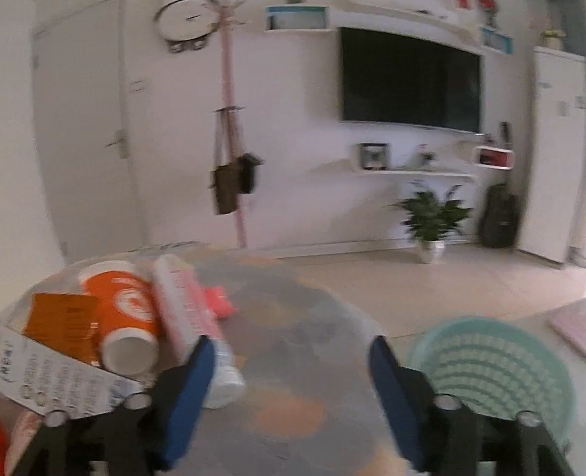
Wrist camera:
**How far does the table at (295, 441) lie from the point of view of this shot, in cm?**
About 17.8cm from the camera.

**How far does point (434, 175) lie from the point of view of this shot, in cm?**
About 189.1cm from the camera.

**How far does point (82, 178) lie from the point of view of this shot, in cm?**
About 168.0cm from the camera.

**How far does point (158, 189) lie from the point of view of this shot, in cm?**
About 178.6cm from the camera.

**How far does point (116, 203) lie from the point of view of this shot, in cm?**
About 177.9cm from the camera.

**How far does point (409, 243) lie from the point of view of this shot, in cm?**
About 209.6cm from the camera.

